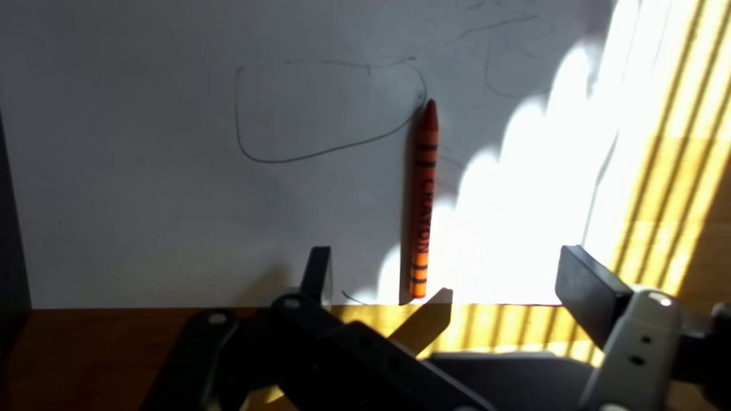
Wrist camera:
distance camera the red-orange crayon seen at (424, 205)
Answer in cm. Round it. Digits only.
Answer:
17
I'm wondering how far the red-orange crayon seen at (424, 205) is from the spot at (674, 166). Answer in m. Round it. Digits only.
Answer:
0.12
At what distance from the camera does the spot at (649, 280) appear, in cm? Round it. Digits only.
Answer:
21
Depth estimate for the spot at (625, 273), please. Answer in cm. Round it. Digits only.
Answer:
21
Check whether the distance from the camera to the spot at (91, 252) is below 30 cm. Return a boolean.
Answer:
True
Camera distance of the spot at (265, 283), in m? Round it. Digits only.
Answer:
0.17
